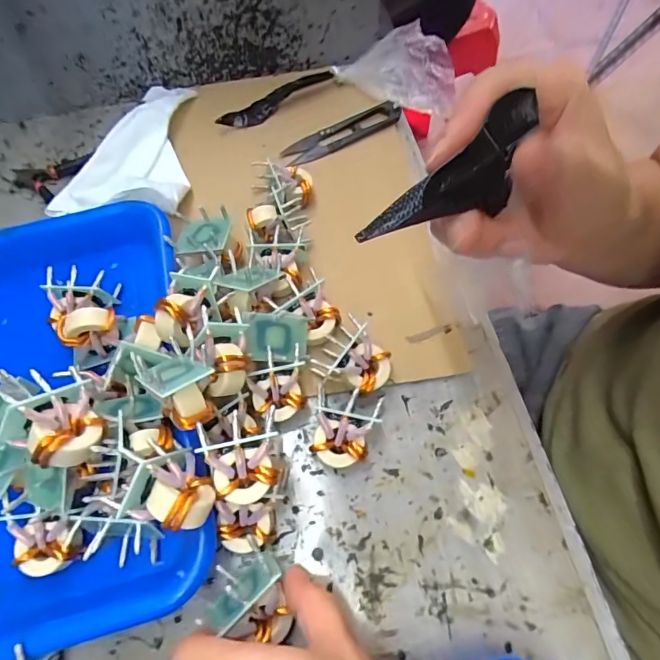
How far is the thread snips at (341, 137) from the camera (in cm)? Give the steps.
Opposite edges: (282, 159), (400, 107)
True span parallel to the image plane ≈ 10.2 cm
Span in the image = √((400 - 282)² + (159 - 107)²) = 129 px
Focal length ≈ 450 px
Depth = focal length × true span / span in the image = 450 × 10.2 / 129 = 35.6 cm
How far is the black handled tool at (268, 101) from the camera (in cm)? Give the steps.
Opposite edges: (227, 126), (333, 73)
True span parallel to the image plane ≈ 10.0 cm
Span in the image = √((333 - 227)² + (126 - 73)²) = 119 px
Depth = focal length × true span / span in the image = 450 × 10.0 / 119 = 37.8 cm
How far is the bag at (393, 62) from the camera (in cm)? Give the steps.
Opposite edges: (331, 67), (453, 67)
True span parallel to the image plane ≈ 10.2 cm
Span in the image = 453 - 331 = 122 px
Depth = focal length × true span / span in the image = 450 × 10.2 / 122 = 37.6 cm
